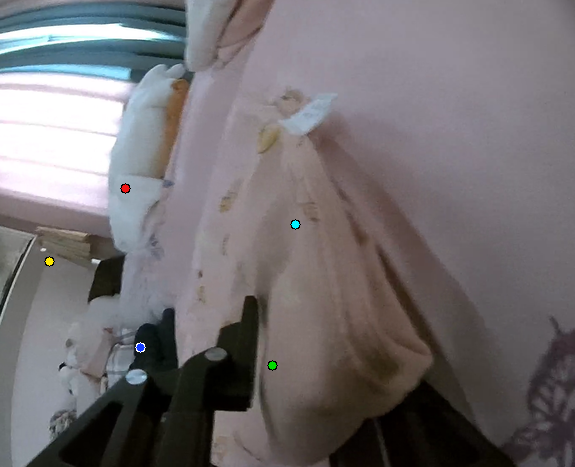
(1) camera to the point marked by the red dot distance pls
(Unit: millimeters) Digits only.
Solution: 507
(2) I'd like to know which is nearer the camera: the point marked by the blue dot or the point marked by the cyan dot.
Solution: point marked by the cyan dot
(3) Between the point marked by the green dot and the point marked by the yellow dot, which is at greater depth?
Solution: point marked by the yellow dot
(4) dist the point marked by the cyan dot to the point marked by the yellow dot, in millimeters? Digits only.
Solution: 1951
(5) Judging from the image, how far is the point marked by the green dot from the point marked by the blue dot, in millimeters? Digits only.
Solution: 661
